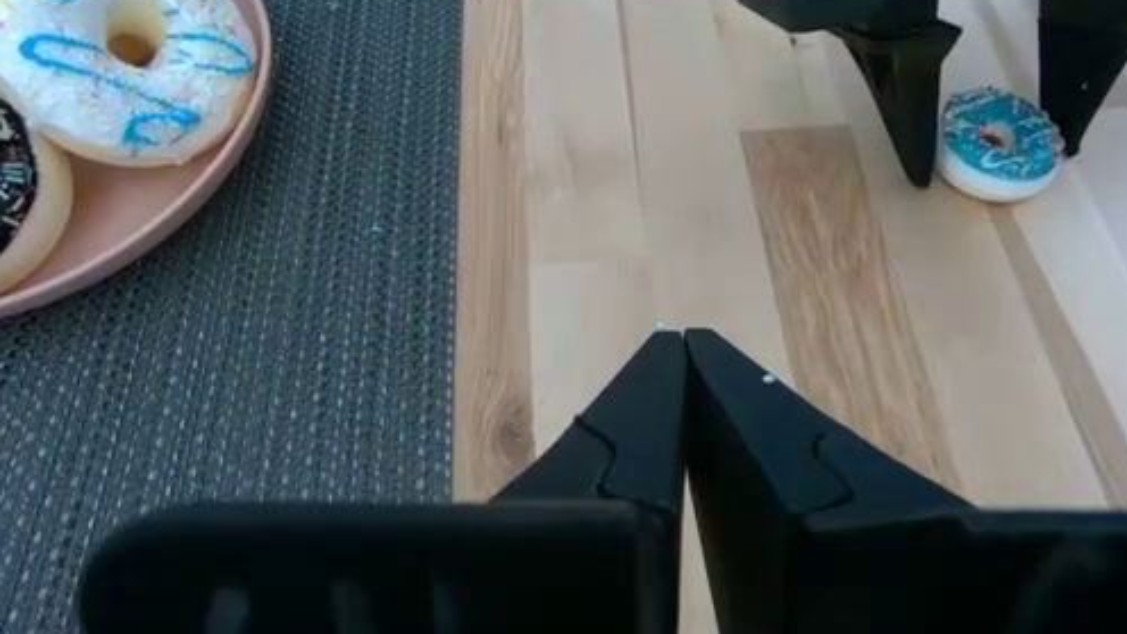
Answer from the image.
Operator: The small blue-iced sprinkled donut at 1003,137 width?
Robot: Around 0.043 meters
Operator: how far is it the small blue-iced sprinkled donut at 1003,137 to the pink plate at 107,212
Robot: Around 0.338 meters
